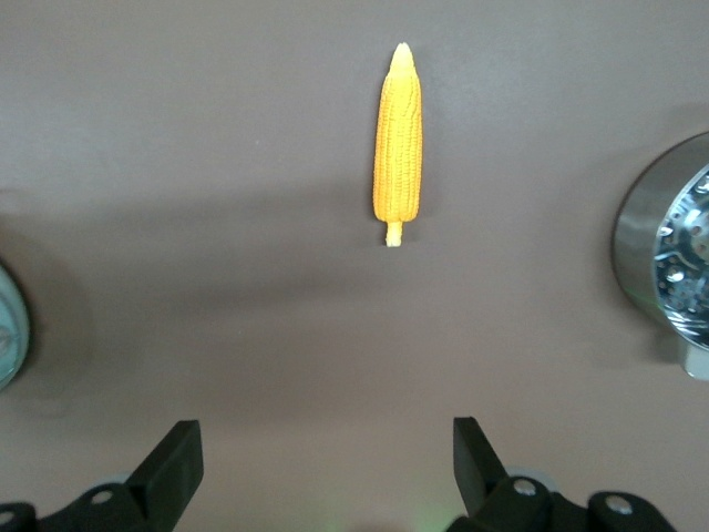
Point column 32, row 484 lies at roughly 0.655 m from the camera.
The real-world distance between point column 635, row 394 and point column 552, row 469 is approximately 0.155 m.
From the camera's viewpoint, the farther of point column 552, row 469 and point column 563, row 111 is point column 552, row 469.
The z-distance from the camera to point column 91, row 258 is 0.538 m.
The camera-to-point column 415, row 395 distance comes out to 0.575 m.
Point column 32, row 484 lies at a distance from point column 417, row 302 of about 0.655 m.
